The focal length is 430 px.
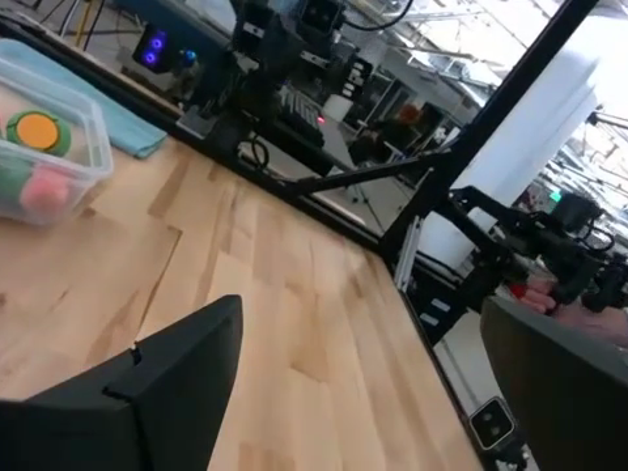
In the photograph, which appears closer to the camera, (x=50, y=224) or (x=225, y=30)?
(x=50, y=224)

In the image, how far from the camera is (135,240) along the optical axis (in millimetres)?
413

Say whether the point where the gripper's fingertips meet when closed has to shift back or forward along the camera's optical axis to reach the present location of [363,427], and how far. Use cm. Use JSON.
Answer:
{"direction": "forward", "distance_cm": 26.7}

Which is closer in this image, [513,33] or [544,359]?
[544,359]

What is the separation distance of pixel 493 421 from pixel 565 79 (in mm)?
3819

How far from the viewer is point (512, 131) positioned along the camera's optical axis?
3566mm

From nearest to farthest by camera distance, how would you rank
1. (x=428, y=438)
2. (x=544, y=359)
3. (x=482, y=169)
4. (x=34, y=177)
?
(x=544, y=359)
(x=34, y=177)
(x=428, y=438)
(x=482, y=169)

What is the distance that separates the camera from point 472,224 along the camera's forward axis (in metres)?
0.853

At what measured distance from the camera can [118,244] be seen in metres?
0.393

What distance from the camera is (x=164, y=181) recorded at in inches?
21.98

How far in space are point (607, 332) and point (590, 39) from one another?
374.8 cm

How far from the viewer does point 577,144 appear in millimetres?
4167

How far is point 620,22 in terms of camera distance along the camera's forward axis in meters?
3.295

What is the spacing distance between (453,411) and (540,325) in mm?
461

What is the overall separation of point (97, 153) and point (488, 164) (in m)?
3.739

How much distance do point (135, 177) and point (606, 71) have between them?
4092 millimetres

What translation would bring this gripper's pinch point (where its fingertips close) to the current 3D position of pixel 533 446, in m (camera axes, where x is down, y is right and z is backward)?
(0.023, 0.032, 0.025)

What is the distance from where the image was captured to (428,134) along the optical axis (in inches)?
154.17

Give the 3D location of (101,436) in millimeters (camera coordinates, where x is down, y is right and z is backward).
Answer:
(24, -26, -51)

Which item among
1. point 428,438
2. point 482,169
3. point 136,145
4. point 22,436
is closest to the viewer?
point 22,436

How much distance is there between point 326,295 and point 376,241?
0.298 m

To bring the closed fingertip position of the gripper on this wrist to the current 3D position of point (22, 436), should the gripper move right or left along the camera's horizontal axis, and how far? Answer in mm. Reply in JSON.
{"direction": "left", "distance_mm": 40}

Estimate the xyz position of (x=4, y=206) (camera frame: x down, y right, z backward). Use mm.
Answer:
(-22, -232, -321)

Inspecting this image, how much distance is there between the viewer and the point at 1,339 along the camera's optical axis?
9.86 inches

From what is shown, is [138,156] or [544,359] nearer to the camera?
[544,359]

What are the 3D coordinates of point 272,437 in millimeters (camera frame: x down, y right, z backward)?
(148, -30, -308)

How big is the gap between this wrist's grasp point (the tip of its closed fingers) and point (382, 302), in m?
0.550
